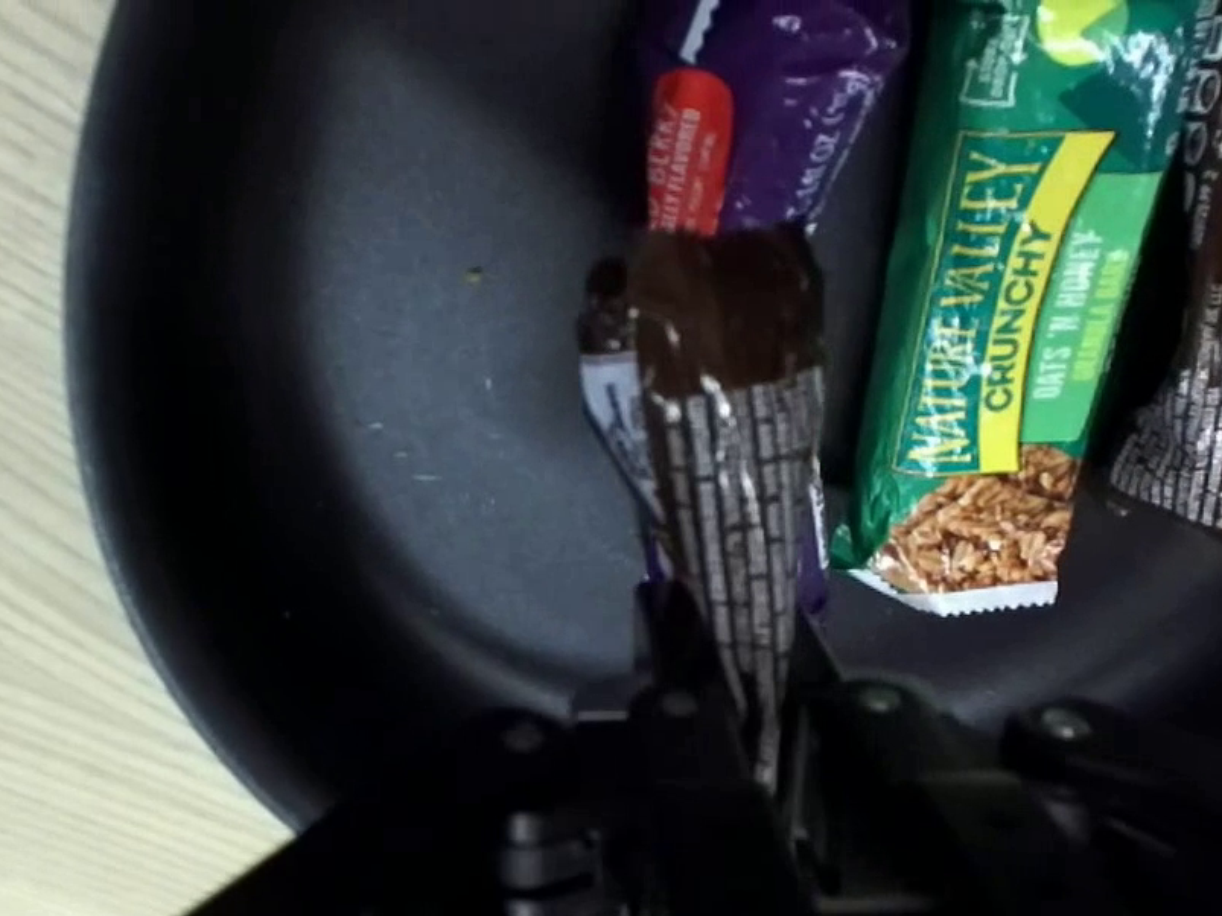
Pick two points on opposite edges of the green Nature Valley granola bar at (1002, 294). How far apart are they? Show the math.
Actual size ≈ 4.2 cm
Edge pixels: (887, 273), (1119, 316)
Apparent size = √((1119 − 887)² + (316 − 273)²) = 236 px
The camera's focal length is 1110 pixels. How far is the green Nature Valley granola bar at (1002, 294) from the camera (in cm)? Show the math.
Distance = focal length × actual size ÷ apparent size = 1110 × 4.2 ÷ 236 = 19.8 cm
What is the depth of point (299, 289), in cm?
21.1
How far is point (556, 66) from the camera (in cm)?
19.5
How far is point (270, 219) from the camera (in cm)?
20.1
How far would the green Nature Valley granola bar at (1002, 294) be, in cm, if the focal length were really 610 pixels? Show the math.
Distance = focal length × actual size ÷ apparent size = 610 × 4.2 ÷ 236 = 10.9 cm
